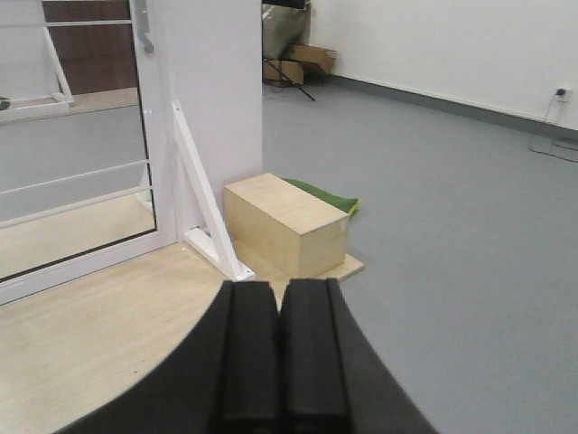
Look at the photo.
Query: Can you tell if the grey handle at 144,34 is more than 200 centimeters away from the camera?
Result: No.
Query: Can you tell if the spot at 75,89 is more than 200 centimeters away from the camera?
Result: No.
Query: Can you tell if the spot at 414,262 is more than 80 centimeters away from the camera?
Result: Yes.
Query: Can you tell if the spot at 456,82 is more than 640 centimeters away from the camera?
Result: No.
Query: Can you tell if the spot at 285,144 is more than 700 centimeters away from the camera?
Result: No.
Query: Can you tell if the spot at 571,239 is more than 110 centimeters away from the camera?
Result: Yes.
